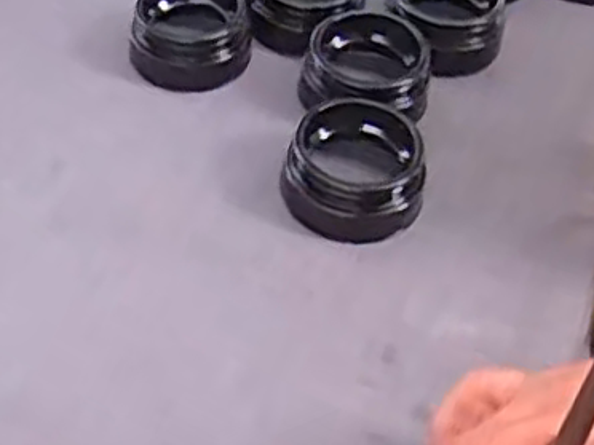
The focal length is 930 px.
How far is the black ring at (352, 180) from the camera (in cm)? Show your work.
Edges: (280, 174), (426, 174)
Actual size ≈ 7.2 cm
Size in the image = 426 - 280 = 146 px
Distance from the camera = focal length × actual size / size in the image = 930 × 7.2 / 146 = 45.9 cm
